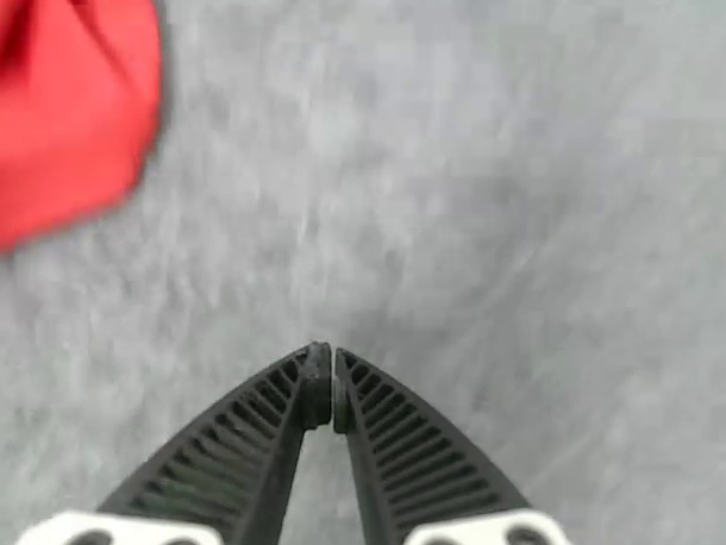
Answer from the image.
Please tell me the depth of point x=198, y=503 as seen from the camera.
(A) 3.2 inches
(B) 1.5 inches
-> A
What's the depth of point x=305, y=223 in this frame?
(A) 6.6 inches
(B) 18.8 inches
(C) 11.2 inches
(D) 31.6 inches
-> A
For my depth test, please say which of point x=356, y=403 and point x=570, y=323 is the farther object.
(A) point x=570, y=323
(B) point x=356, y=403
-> A
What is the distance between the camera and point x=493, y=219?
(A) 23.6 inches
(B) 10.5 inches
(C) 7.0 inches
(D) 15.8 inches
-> C
